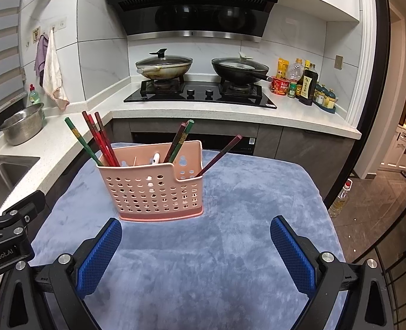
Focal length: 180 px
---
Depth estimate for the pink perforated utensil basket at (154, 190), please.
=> approximately 31.4 centimeters
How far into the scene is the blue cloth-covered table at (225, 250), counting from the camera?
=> approximately 30.9 centimeters
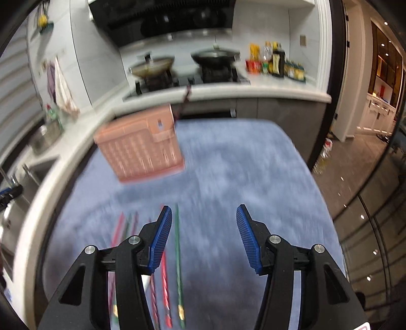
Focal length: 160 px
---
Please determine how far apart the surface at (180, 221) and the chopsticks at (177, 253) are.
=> approximately 6.5 centimeters
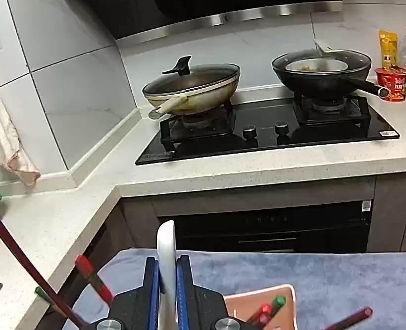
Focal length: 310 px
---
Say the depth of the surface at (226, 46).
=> approximately 115.6 centimeters
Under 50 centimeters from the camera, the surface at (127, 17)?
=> no
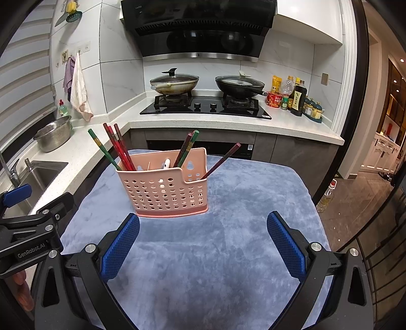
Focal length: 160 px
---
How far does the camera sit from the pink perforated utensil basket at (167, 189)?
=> approximately 31.2 centimeters
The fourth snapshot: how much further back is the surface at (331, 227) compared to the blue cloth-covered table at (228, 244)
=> approximately 78.0 centimeters
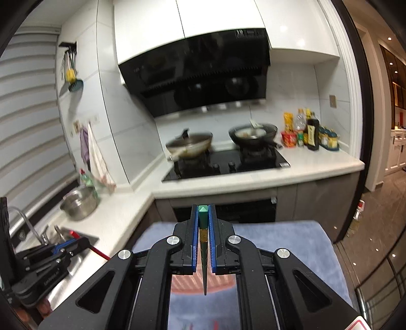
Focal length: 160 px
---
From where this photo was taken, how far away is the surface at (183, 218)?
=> approximately 92.7 centimeters
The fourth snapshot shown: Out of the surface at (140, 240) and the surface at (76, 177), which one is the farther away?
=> the surface at (76, 177)
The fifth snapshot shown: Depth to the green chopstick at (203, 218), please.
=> approximately 10.9 centimeters
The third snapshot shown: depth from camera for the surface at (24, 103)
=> approximately 73.6 centimeters
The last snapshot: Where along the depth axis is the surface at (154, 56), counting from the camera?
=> approximately 69.6 centimeters
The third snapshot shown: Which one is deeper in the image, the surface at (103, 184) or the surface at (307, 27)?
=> the surface at (307, 27)
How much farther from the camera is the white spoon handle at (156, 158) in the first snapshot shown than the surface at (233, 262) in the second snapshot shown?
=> 11.5 centimeters
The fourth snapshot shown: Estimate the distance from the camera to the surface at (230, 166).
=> approximately 52.4 centimeters
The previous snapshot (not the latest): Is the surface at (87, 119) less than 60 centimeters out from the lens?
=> no
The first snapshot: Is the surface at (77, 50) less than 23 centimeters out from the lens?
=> no
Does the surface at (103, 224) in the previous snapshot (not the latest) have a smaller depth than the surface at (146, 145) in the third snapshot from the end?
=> yes
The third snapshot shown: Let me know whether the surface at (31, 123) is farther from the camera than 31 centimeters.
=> yes
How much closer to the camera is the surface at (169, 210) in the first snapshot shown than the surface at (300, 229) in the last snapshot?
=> 9.9 centimeters
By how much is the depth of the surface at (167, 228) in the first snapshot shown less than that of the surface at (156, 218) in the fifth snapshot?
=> 51.7 centimeters
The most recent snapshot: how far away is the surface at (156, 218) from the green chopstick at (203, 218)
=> approximately 84.5 centimeters
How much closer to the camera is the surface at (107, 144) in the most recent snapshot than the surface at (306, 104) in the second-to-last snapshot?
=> 19.4 centimeters
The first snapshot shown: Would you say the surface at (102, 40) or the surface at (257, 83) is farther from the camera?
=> the surface at (257, 83)
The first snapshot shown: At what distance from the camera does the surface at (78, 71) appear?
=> approximately 62.3 centimeters
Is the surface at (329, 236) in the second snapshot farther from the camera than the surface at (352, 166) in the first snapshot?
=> no
